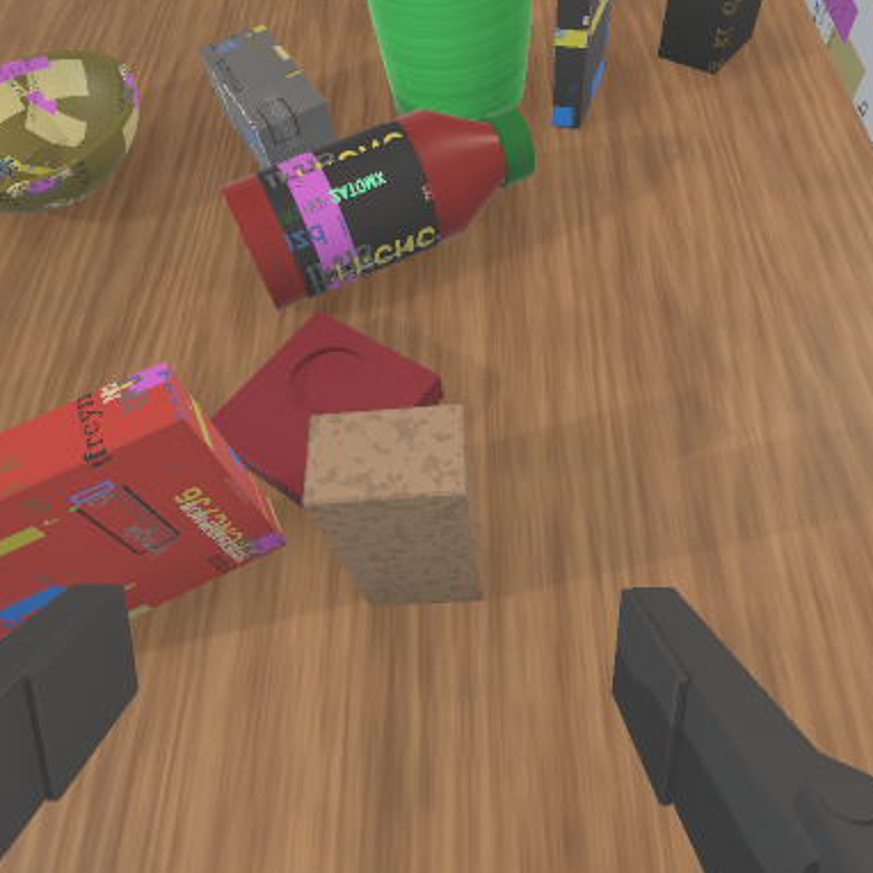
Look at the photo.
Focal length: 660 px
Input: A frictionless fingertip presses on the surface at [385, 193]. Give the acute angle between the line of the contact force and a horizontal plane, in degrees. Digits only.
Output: 41
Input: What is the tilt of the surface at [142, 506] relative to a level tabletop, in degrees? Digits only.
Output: 90
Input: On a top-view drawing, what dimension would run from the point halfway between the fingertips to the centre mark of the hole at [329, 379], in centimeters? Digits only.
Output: 13.5
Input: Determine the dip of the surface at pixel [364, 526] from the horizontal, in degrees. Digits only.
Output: 90
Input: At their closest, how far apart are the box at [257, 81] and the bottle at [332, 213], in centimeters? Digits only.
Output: 3.5
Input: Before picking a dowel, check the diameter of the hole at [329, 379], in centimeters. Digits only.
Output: 3.2
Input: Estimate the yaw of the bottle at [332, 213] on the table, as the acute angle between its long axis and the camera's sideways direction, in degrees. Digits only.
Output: 24
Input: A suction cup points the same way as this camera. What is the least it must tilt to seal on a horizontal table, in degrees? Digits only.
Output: 32
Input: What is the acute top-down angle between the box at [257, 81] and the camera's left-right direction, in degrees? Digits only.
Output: 61
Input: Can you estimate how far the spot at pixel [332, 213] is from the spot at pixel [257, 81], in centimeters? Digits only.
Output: 12.0
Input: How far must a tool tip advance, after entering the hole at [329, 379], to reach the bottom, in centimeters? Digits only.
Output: 0.3
